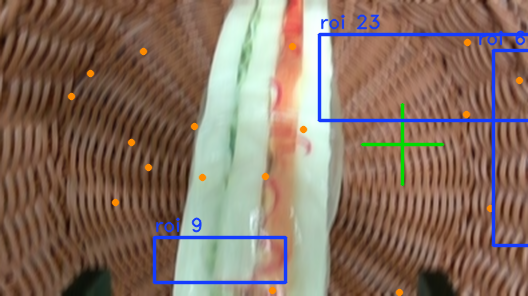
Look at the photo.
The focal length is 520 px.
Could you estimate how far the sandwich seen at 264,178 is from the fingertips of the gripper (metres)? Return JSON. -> {"value_m": 0.033}
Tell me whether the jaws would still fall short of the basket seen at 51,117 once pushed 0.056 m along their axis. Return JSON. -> {"value": true}
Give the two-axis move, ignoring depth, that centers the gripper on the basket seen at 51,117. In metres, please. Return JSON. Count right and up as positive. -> {"right_m": -0.116, "up_m": 0.032}
